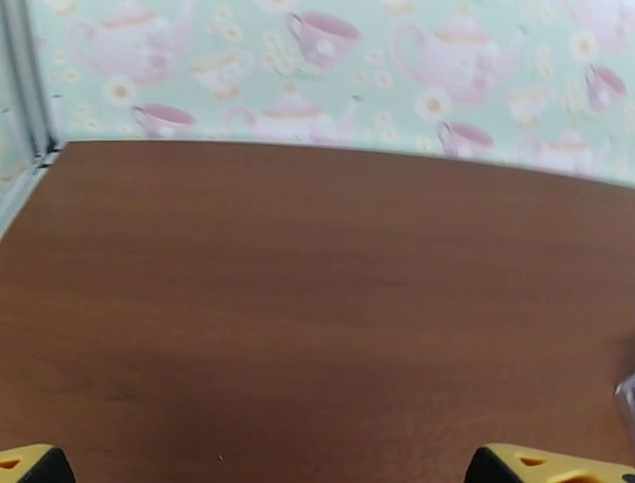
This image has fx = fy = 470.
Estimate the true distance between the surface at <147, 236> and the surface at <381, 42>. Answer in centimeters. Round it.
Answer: 27 cm
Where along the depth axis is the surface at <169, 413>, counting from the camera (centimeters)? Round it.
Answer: 23 cm
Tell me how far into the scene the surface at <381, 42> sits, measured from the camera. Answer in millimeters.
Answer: 397 mm
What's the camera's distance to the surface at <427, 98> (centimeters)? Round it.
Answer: 43 cm
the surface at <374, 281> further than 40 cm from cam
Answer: no
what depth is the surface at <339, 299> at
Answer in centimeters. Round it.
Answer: 30 cm
